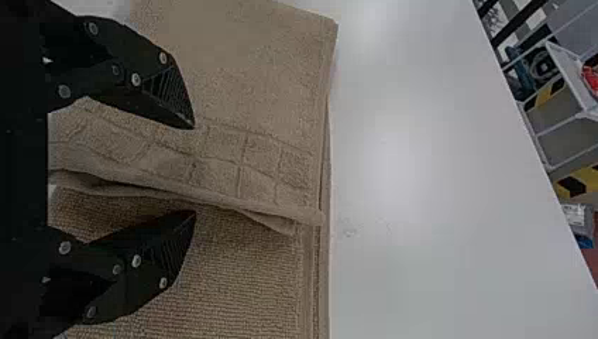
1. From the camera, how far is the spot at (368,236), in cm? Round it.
25cm
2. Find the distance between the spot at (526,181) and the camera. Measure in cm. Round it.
36cm
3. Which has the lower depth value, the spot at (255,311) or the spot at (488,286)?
the spot at (255,311)
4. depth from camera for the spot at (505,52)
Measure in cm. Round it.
240cm
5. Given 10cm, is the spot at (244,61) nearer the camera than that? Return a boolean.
false
